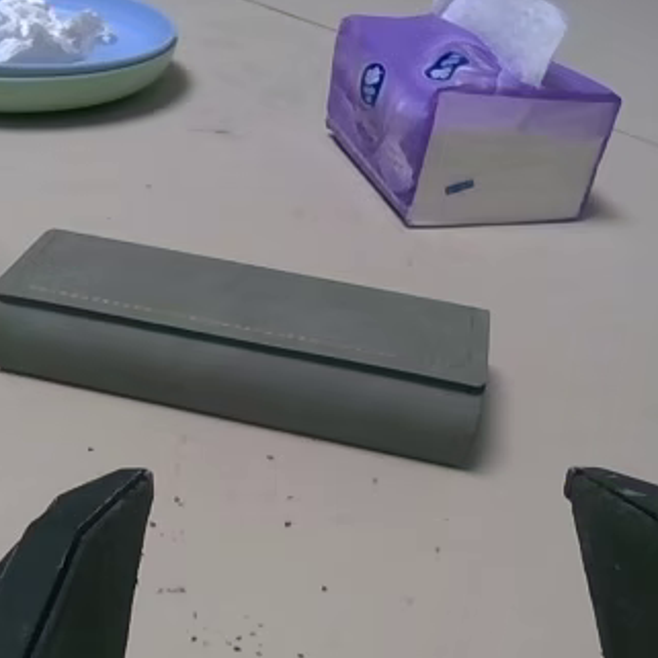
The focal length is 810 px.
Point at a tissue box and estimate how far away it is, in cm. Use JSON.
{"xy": [460, 144], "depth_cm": 35.3}
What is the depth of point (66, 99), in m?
0.426
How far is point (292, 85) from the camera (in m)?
0.523
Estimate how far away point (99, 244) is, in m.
0.269
